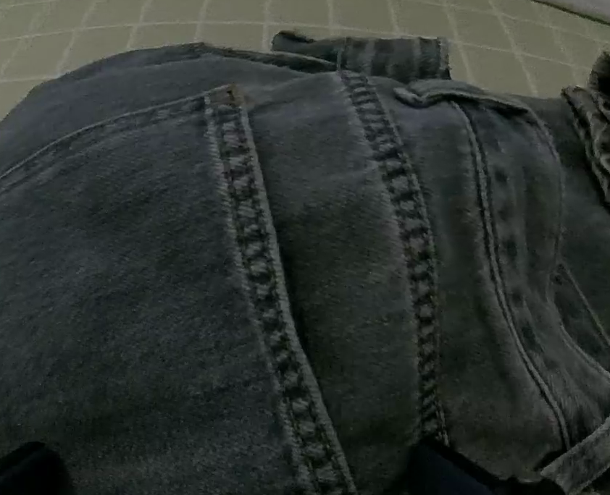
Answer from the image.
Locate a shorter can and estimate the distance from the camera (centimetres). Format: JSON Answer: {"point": null, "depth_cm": null}
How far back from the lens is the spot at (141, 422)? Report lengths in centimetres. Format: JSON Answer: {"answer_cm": 12}
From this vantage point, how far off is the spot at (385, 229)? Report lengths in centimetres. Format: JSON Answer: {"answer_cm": 14}
